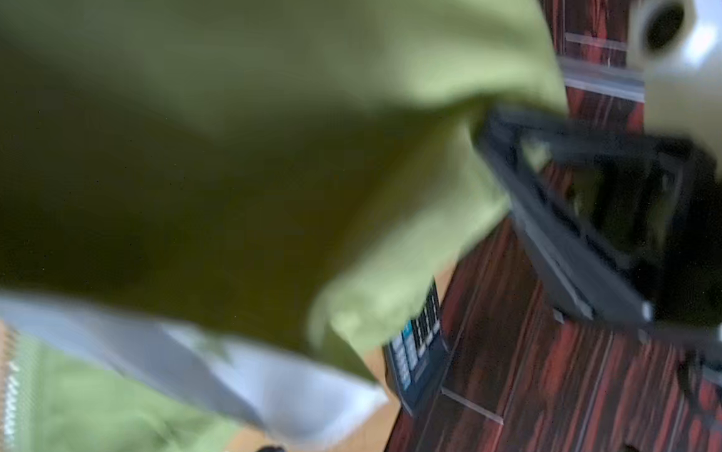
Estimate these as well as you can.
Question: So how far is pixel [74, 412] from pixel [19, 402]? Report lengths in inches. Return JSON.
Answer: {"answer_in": 1.0}

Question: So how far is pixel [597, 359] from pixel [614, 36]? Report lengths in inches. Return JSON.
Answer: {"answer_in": 18.9}

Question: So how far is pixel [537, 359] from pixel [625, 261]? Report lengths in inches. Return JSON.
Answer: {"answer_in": 22.0}

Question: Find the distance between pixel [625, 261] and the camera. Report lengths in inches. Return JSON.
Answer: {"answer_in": 4.9}

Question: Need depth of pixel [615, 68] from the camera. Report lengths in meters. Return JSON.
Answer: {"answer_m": 0.669}

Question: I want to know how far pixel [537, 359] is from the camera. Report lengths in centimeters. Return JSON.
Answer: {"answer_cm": 61.7}

